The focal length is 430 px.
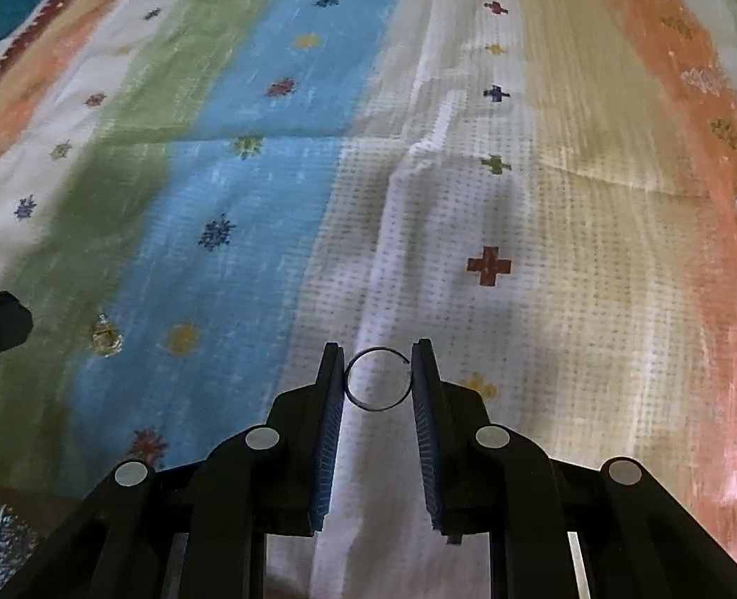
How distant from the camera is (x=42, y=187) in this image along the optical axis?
0.255m

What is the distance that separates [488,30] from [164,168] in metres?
0.247

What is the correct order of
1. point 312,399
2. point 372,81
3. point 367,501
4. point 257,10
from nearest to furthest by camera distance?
point 312,399 < point 367,501 < point 372,81 < point 257,10

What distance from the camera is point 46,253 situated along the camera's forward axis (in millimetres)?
229

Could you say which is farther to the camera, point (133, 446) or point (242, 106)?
point (242, 106)

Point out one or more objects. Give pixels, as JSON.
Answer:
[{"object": "thin silver ring", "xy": [379, 380]}]

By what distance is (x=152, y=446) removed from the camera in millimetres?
179

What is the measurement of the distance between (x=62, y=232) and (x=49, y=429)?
132 mm

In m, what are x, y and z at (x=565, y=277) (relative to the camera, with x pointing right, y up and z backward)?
(0.091, 0.009, -0.185)

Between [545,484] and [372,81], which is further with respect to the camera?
[372,81]

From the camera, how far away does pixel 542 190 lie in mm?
203

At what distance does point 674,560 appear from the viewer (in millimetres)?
46

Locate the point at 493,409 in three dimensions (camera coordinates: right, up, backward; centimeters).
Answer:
(5.0, -4.6, -16.8)

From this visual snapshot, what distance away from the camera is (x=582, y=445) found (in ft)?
0.518

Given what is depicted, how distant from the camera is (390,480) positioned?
0.533 ft

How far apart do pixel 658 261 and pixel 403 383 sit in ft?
0.464

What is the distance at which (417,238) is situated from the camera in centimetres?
20.1

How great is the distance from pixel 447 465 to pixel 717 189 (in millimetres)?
249
